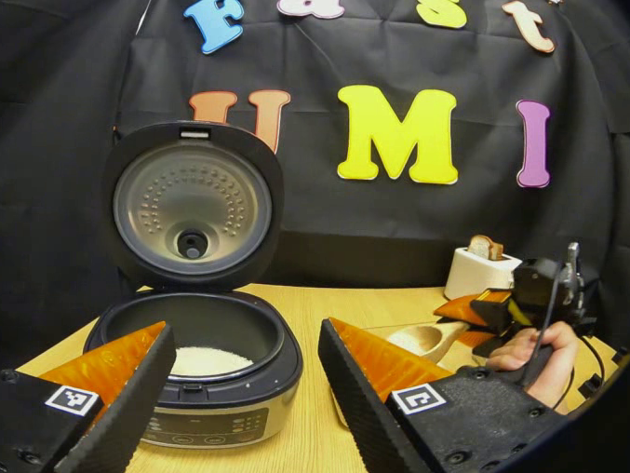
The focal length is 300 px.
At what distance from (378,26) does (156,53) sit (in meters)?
0.742

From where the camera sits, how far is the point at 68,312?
689 millimetres

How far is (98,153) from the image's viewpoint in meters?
0.712

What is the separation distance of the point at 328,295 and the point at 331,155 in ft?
1.365

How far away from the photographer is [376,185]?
29.69 inches

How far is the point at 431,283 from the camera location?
2.674ft

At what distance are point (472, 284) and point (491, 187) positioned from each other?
30.1cm

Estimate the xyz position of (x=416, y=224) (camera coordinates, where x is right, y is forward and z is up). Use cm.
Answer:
(27.5, 76.4, 2.8)

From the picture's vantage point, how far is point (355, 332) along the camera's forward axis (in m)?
0.136

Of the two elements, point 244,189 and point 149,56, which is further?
point 149,56

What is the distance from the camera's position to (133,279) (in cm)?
34.7

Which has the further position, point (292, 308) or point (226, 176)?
point (292, 308)

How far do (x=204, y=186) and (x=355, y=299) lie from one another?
1.788ft

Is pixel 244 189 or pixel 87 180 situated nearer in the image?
pixel 244 189

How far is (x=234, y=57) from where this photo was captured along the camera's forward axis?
2.374 feet

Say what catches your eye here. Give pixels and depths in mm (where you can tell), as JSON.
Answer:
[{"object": "wooden spoon", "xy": [427, 339]}, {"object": "rice cooker", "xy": [218, 404], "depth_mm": 175}, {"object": "white toaster", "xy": [478, 269], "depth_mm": 610}]

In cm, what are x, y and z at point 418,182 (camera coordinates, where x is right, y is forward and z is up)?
(27.7, 73.7, 14.9)

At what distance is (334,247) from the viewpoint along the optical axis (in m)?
0.794
